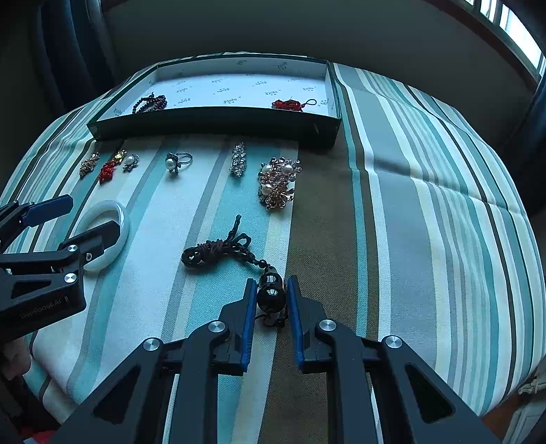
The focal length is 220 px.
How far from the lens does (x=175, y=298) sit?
129mm

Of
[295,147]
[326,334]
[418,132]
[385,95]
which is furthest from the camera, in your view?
[385,95]

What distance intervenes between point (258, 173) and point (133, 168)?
13.8cm

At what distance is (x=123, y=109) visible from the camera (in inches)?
10.26

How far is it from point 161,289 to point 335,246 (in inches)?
5.01

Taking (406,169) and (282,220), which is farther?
(406,169)

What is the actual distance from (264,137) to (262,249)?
12.3 cm

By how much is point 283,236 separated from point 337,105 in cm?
15.4

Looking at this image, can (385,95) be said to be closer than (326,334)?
No

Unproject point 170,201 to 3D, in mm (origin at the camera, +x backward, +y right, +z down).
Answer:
(-170, -88, -18)

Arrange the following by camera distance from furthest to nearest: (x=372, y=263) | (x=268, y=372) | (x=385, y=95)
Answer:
1. (x=385, y=95)
2. (x=372, y=263)
3. (x=268, y=372)

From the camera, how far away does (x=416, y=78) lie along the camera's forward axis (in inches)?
17.45

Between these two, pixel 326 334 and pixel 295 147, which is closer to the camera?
pixel 326 334

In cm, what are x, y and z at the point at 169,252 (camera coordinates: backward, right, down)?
(-14.6, -7.7, 2.2)

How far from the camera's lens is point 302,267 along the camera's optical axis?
0.143 m

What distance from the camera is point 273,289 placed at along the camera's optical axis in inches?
4.58

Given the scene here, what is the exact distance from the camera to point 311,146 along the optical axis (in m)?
0.205

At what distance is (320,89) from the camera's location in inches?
11.09

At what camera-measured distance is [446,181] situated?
19.5 cm

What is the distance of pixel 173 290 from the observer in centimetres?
13.1

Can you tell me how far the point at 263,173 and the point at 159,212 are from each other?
9.4cm

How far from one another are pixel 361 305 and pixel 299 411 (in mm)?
81

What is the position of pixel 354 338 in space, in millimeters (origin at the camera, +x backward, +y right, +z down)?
(-68, 30, 43)
